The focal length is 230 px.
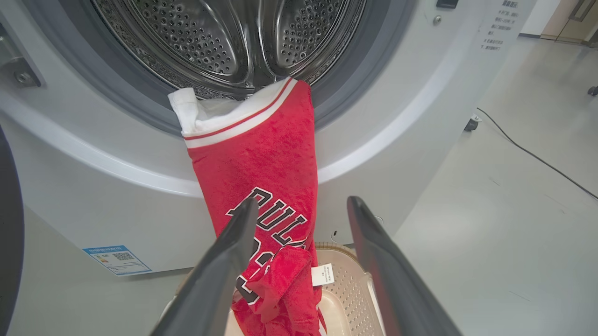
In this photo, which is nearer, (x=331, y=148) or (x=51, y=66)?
(x=51, y=66)

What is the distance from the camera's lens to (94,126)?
0.210 metres

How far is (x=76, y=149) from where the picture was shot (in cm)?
21.4

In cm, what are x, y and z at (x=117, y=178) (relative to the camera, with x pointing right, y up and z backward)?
(-20.1, 0.1, -24.6)

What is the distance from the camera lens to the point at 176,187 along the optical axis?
27.2cm

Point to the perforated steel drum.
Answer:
(224, 42)

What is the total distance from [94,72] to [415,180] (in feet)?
1.255

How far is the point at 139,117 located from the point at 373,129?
0.243m

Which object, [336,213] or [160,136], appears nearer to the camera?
[160,136]

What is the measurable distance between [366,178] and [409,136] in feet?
0.252

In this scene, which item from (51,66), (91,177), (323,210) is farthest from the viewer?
(323,210)

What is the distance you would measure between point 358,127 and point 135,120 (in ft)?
0.745

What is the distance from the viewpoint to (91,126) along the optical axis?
208mm

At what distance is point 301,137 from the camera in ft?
0.715

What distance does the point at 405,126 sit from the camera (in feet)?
0.824

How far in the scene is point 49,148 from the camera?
0.203 metres

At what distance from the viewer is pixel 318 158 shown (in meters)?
0.284

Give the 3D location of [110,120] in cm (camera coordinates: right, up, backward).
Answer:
(-18.0, 5.6, -21.0)
